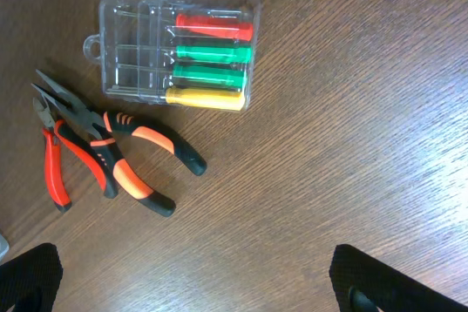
Tell me the sideways distance I'd have to cover to line up with the pliers @ column 98, row 125.
[A] right by 0.079 m [B] left by 0.079 m
[B] left by 0.079 m
Estimate how far from the lens the pliers @ column 98, row 125 is.
[A] 0.232 m [B] 0.952 m [C] 1.927 m [D] 0.470 m
[A] 0.232 m
